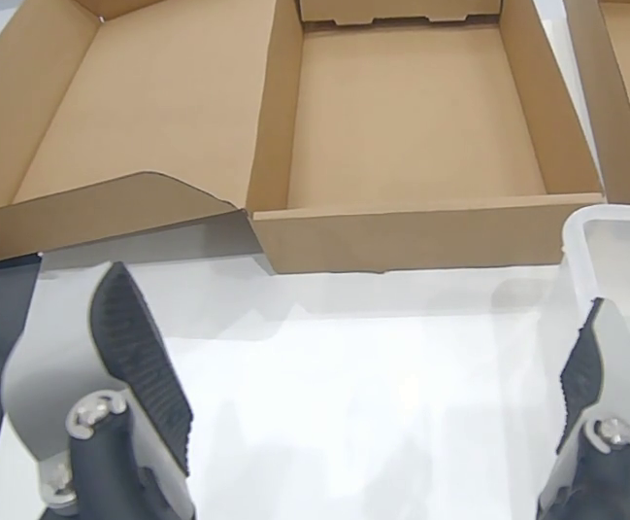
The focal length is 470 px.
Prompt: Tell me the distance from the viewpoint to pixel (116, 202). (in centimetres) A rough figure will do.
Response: Somewhere near 27cm.

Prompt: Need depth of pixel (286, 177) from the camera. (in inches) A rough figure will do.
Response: About 14in from the camera.

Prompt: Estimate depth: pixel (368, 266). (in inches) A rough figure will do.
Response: About 13in from the camera.

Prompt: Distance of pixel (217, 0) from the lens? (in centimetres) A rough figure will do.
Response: The camera is 42cm from pixel (217, 0).

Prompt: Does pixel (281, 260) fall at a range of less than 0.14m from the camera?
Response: No

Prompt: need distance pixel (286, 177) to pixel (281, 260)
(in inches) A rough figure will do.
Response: It's about 3in.

